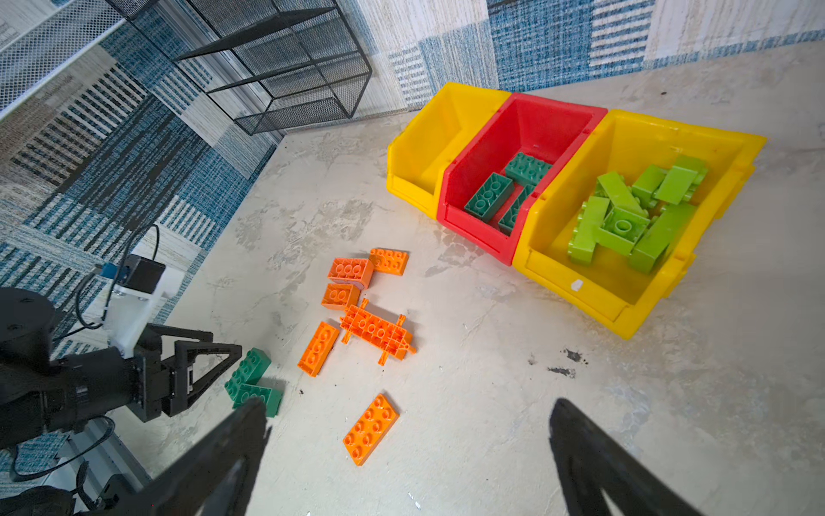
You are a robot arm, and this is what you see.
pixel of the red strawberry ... Red strawberry not visible.
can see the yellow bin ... Yes.
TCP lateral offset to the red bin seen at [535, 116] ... Right: 167 mm.
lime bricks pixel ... [625, 218]
